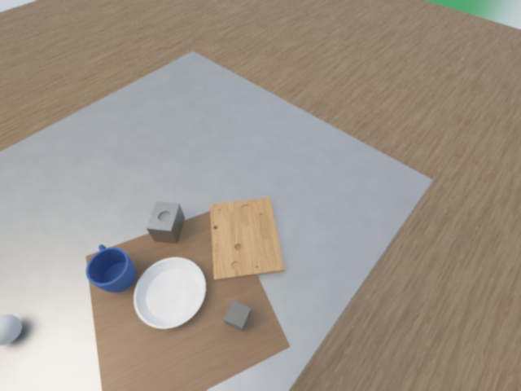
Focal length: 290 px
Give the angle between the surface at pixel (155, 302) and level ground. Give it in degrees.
0 degrees.

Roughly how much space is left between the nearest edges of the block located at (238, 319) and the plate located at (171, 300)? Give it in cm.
6.0 centimetres.

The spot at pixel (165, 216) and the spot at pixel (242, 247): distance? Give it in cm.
19.5 centimetres.

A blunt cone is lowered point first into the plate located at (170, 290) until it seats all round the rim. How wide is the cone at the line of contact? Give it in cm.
14.3 centimetres.

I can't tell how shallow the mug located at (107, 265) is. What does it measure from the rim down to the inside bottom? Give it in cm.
6.2 centimetres.

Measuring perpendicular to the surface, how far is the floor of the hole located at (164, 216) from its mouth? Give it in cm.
0.7 centimetres.

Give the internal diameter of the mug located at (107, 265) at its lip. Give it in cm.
7.5 centimetres.

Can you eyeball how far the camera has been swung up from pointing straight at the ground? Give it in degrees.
35 degrees.

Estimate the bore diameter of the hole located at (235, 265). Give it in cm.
2.1 centimetres.

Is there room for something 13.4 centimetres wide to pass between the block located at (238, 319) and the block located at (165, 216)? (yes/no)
Yes.

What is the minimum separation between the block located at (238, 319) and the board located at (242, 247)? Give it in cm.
5.9 centimetres.

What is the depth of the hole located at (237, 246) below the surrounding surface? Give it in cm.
0.8 centimetres.

